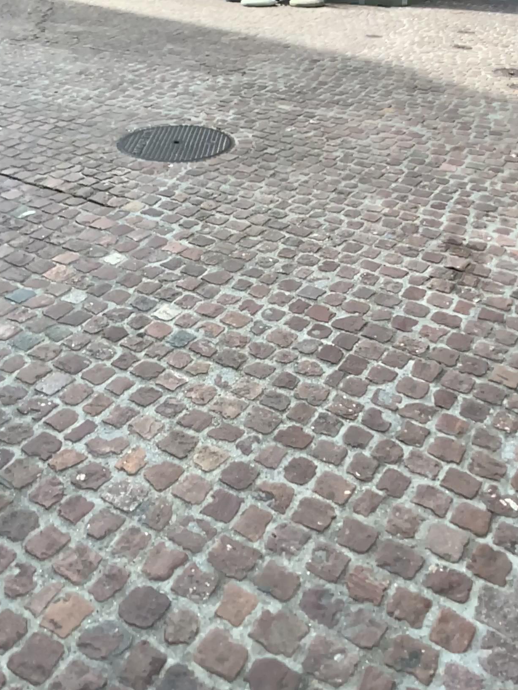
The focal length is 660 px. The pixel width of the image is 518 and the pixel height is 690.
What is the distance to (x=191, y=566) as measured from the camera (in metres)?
1.62

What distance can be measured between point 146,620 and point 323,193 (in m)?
2.50

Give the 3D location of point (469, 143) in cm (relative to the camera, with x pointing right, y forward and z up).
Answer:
(135, 420, 129)

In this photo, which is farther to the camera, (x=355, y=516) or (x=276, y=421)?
(x=276, y=421)

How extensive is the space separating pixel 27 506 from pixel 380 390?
3.69ft

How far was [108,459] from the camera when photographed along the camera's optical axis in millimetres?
1903

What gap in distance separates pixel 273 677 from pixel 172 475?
620mm

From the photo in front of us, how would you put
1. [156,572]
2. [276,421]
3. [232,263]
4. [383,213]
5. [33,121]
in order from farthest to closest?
1. [33,121]
2. [383,213]
3. [232,263]
4. [276,421]
5. [156,572]

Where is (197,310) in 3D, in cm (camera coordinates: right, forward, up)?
(-23, 253, 13)

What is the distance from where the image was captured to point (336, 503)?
1.79 m

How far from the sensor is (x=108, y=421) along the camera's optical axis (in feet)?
6.68

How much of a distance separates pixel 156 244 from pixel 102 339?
28.9 inches

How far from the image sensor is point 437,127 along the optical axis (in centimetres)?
446

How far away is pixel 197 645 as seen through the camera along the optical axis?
4.79 feet

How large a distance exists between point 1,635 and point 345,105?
4.33m

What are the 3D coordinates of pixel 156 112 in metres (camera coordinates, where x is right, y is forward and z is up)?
(-0.72, 4.58, 1.63)

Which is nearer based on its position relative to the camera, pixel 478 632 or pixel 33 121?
pixel 478 632

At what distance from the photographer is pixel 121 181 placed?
11.7ft

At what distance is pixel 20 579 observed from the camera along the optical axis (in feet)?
5.22

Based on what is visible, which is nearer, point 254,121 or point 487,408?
point 487,408

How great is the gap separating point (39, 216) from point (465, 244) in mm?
2038

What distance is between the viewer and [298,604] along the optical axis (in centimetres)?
155

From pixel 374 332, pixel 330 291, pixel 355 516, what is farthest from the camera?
pixel 330 291
